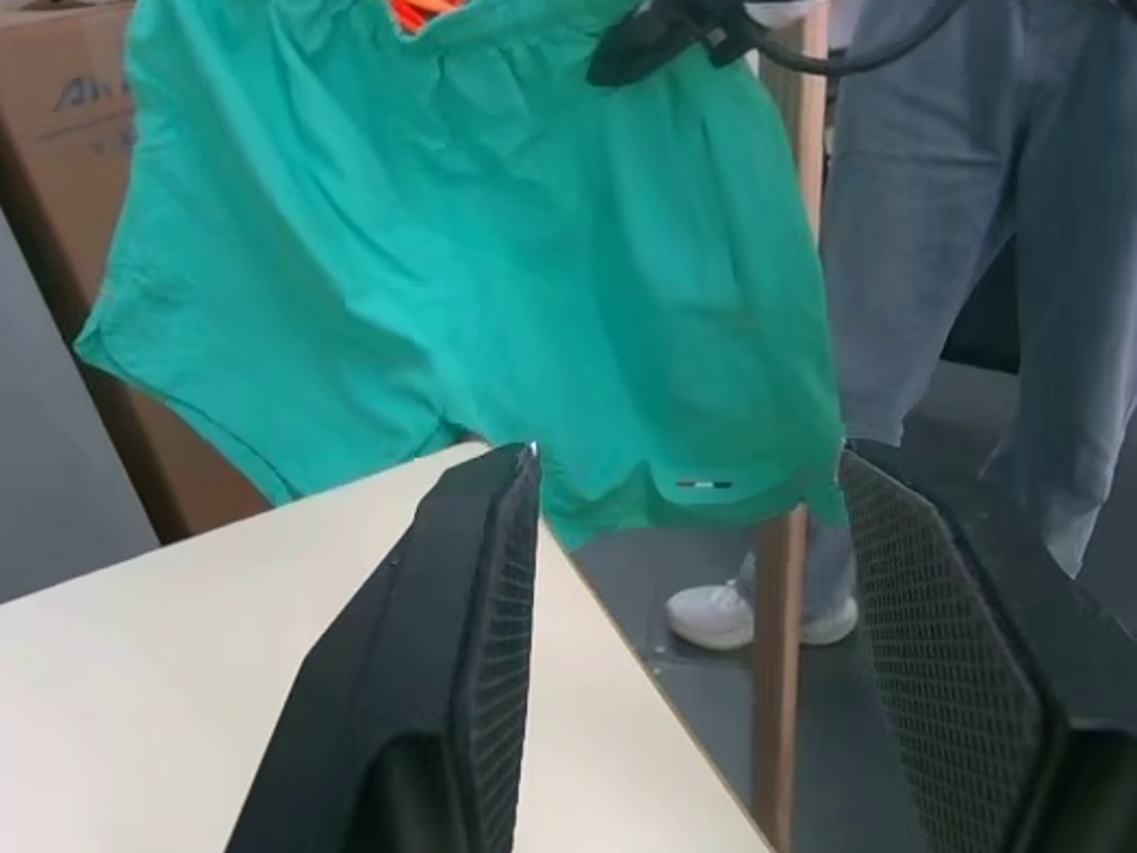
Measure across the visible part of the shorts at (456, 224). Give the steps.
Real size ≈ 37.3 cm
Edges: (135, 141), (828, 321)
Size in the image = √((828 - 135)² + (321 - 141)²) = 716 px
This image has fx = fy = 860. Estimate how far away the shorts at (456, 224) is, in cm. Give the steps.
Depth = focal length · real size / size in the image = 860 · 37.3 / 716 = 44.8 cm
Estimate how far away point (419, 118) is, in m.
0.451
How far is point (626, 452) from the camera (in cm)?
50.6
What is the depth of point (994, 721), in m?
0.066
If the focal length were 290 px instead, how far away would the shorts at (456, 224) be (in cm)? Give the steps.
Depth = focal length · real size / size in the image = 290 · 37.3 / 716 = 15.1 cm
